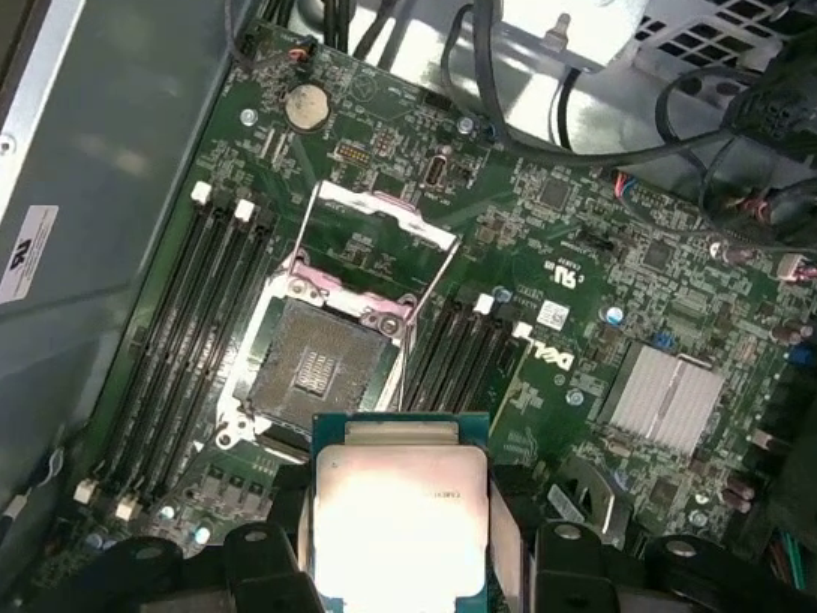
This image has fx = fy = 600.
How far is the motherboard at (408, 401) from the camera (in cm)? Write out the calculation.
Actual size ≈ 31.1 cm
Edge pixels: (140, 298), (727, 525)
Size in pixels = √((727 - 140)² + (525 - 298)²) = 629 px
Distance from the camera = focal length · actual size / size in pixels = 600 · 31.1 / 629 = 29.7 cm
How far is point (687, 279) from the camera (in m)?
0.287
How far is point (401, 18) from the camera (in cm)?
29.1
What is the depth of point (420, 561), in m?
0.143
